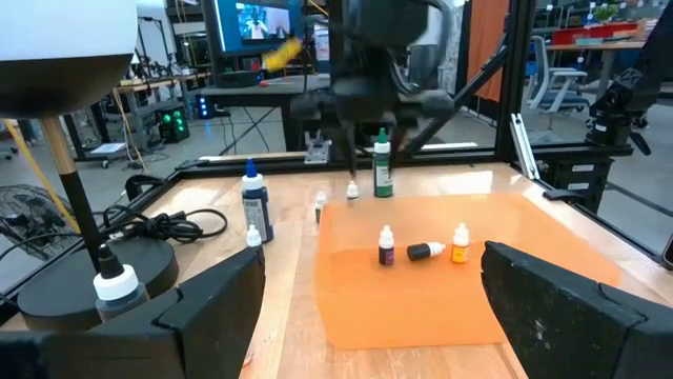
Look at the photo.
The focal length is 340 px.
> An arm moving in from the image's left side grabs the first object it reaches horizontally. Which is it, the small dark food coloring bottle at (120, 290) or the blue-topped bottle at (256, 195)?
the small dark food coloring bottle
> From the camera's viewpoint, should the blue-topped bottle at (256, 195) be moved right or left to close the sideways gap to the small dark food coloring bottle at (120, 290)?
left
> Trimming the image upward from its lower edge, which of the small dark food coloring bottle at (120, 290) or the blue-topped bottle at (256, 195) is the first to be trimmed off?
the small dark food coloring bottle
